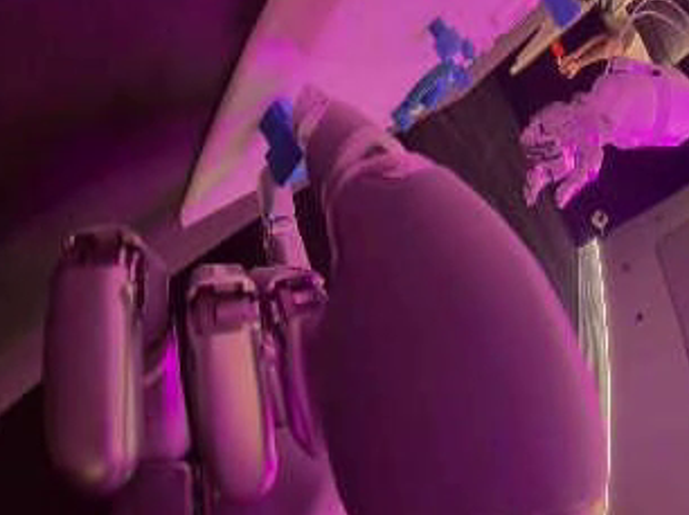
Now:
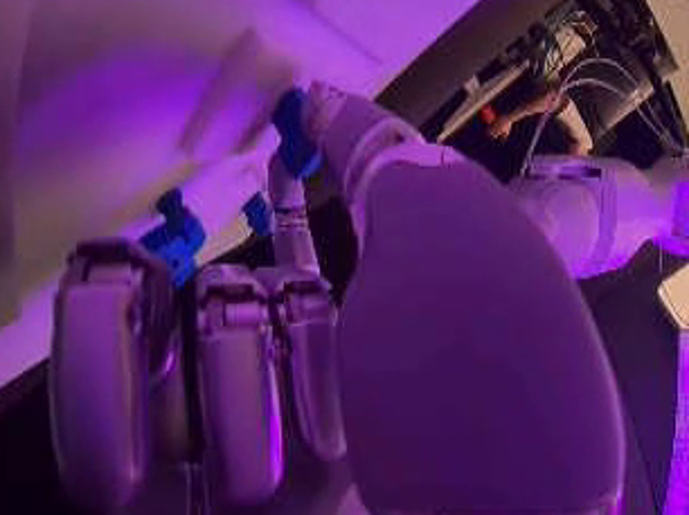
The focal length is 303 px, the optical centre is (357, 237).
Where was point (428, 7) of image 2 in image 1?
out of view
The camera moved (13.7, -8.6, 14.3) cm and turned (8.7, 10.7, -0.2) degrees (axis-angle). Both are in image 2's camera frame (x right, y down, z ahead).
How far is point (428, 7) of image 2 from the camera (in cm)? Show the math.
Match in image 1: out of view, so can't triangulate
Depth ≈ 14.4 cm
